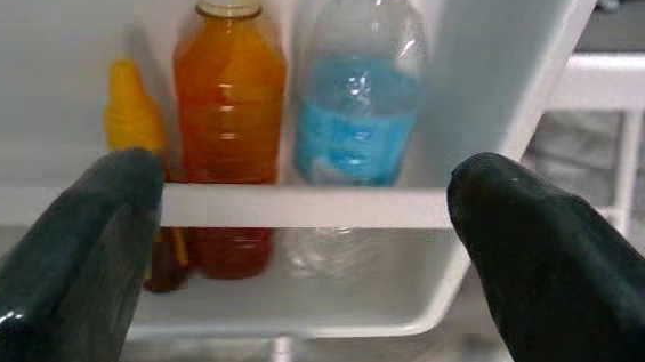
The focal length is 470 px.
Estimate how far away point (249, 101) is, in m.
0.253
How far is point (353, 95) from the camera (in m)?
0.236
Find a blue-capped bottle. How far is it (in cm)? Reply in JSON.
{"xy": [364, 58], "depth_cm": 22.8}
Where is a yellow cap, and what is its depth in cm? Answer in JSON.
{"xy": [134, 119], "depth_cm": 26.1}
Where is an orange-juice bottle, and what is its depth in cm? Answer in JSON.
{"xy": [230, 70], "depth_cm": 24.3}
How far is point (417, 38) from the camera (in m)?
0.235
